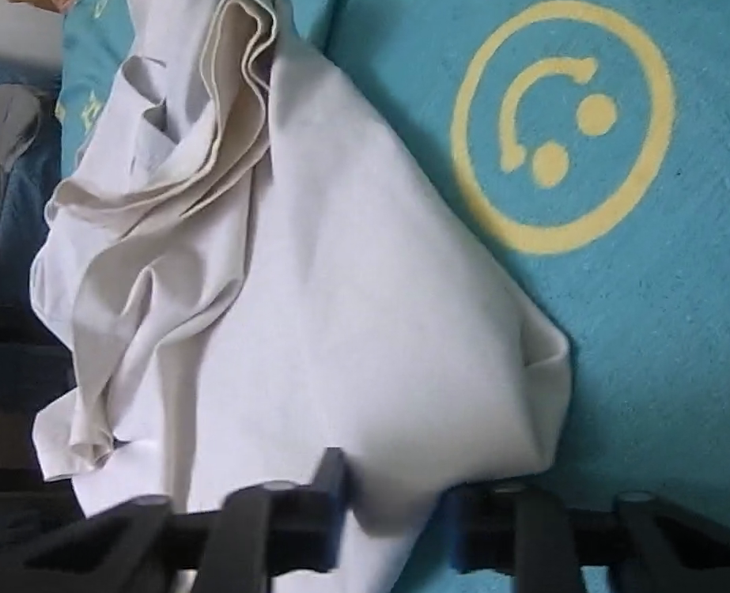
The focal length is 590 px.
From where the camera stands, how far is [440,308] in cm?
13.4

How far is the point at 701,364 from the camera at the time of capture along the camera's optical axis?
115 millimetres

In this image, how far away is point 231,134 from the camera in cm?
19.9

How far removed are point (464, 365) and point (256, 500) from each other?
55 millimetres

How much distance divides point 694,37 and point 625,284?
0.231 feet

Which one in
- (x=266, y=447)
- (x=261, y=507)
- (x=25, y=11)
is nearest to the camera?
(x=261, y=507)

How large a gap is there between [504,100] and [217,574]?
0.149 metres

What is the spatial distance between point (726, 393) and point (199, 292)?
0.173 metres

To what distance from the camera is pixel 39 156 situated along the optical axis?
3.130 ft

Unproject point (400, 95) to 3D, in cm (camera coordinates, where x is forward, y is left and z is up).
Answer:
(19.8, -1.2, 7.1)

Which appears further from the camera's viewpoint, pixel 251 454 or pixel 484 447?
pixel 251 454

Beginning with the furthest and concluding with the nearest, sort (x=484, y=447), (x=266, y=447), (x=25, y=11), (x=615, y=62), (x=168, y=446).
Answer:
(x=25, y=11) > (x=168, y=446) > (x=266, y=447) > (x=615, y=62) > (x=484, y=447)

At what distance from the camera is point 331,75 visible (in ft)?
0.595

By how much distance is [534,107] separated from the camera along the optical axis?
158 mm

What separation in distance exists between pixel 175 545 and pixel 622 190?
12.6 cm

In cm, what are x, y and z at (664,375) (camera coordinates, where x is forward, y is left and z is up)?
(12.1, -6.8, -1.8)

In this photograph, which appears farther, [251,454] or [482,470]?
[251,454]

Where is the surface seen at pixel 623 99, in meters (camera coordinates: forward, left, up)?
(0.139, -0.067, 0.053)

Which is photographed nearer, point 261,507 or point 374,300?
point 261,507

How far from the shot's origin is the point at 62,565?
6.9 cm

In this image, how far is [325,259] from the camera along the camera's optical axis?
158 mm

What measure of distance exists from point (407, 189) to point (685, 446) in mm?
94

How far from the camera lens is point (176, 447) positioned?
210mm
